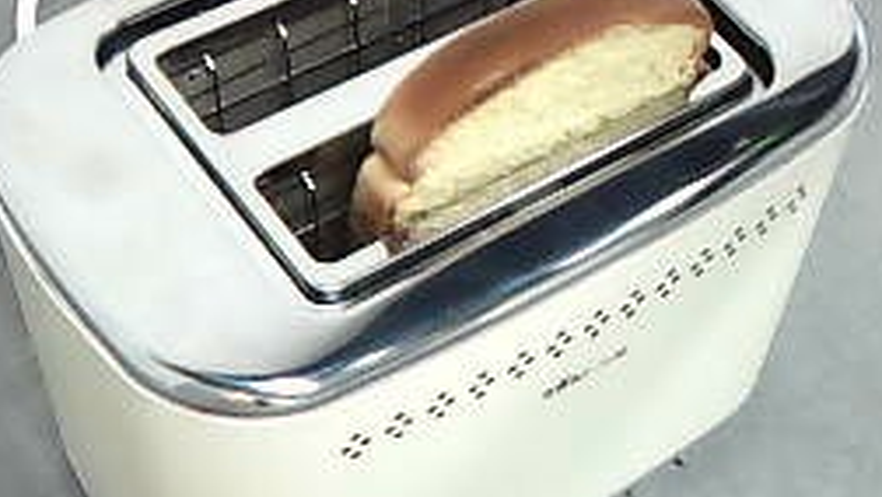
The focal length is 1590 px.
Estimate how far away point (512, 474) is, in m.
0.50
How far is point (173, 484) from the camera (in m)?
0.44
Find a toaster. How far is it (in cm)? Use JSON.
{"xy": [323, 421], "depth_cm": 40.4}
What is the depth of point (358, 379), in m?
0.40
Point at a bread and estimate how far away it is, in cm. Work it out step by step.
Position in the image: (603, 54)
Opposite edges: (359, 176), (700, 5)
Size in the image = √((700 - 359)² + (176 - 5)²) = 381 px
Actual size ≈ 10.2 cm
Distance from the camera = focal length · actual size / size in the image = 1590 · 10.2 / 381 = 42.6 cm
